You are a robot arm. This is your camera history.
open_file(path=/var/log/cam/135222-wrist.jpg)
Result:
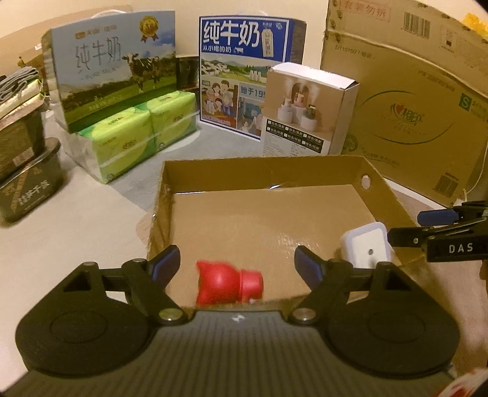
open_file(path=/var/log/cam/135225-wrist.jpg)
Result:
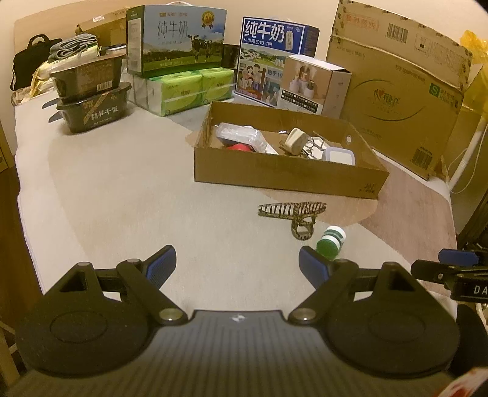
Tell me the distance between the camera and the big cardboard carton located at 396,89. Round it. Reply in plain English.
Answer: The big cardboard carton located at 396,89 is at a depth of 42 cm.
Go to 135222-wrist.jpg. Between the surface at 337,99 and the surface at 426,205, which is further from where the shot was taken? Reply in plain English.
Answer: Seen from the camera, of the surface at 426,205 and the surface at 337,99 the further one is the surface at 426,205.
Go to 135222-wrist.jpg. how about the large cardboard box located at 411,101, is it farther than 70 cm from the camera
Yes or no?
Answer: No
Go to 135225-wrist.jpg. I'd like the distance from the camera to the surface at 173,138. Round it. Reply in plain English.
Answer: The range from the camera to the surface at 173,138 is 45 cm.
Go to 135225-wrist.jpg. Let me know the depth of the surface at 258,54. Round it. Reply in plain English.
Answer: Looking through the camera, the surface at 258,54 is about 59 cm away.
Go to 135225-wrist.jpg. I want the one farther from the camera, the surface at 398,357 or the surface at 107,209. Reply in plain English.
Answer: Of the surface at 398,357 and the surface at 107,209, the camera is farther from the surface at 107,209.
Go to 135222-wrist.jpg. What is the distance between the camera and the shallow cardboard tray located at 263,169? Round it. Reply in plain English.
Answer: As far as I can tell, the shallow cardboard tray located at 263,169 is 34 cm from the camera.
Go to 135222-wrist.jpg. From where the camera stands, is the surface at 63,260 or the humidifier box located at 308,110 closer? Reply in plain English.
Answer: Measured from the camera, the closer of the surface at 63,260 and the humidifier box located at 308,110 is the surface at 63,260.
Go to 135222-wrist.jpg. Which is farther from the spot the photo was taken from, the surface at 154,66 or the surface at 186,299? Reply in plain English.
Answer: As for the surface at 154,66 and the surface at 186,299, the farther away is the surface at 154,66.
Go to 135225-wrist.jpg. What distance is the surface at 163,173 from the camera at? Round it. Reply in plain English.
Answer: The range from the camera to the surface at 163,173 is 36 cm.
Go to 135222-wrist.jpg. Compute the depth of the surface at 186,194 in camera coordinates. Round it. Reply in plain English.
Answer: Looking through the camera, the surface at 186,194 is about 35 cm away.
